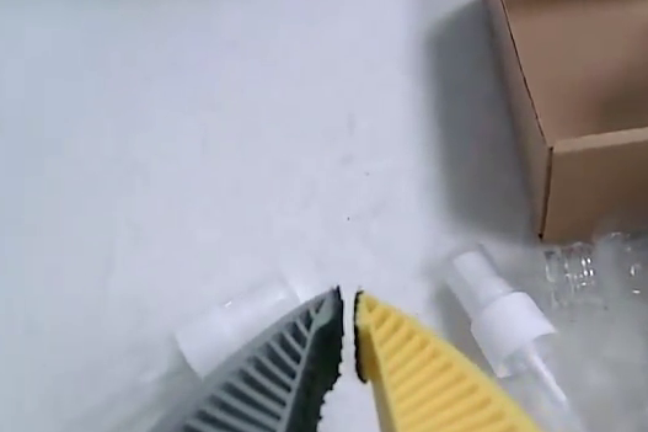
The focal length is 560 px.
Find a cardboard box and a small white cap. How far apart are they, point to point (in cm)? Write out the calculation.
Cardboard box: pixel (640, 72), depth ≈ 22.5 cm
Small white cap: pixel (213, 336), depth ≈ 18.9 cm
Difference across the image ≈ 18.9 cm
Depth difference = 22.5 - 18.9 = 3.6 cm
Distance = sqrt(difference across the image^2 + depth difference^2) = sqrt(18.9^2 + 3.6^2) = 19.2 cm
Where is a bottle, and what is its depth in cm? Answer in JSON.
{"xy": [590, 401], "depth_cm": 16.2}
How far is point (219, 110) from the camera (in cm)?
25.8
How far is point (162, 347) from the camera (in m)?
0.20
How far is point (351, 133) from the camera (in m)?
0.24
